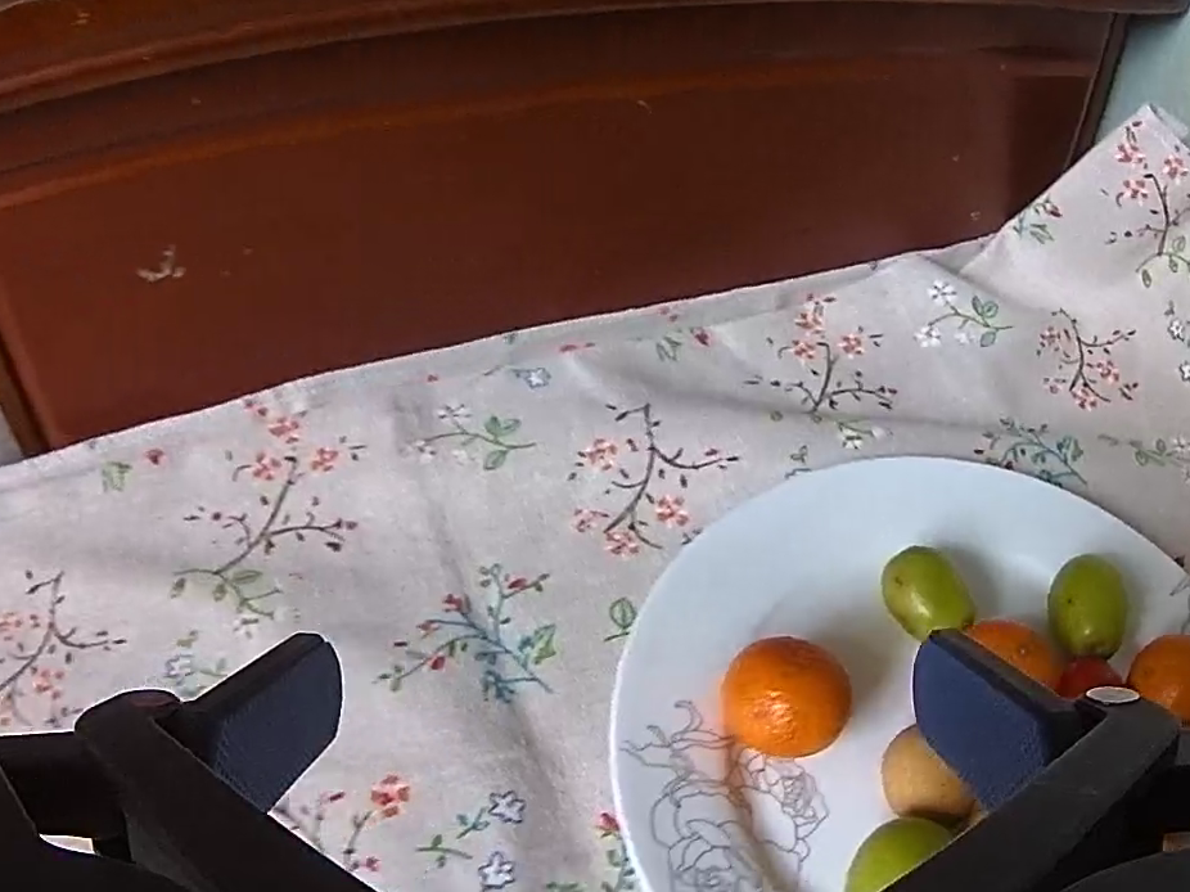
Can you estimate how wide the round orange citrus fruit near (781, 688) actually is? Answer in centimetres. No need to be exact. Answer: 3 centimetres
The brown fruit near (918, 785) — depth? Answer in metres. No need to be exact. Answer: 0.22 metres
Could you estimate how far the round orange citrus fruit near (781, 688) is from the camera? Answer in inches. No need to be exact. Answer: 9 inches
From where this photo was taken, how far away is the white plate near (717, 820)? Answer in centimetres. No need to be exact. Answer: 22 centimetres
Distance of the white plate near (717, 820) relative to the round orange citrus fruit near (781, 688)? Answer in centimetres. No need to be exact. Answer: 4 centimetres
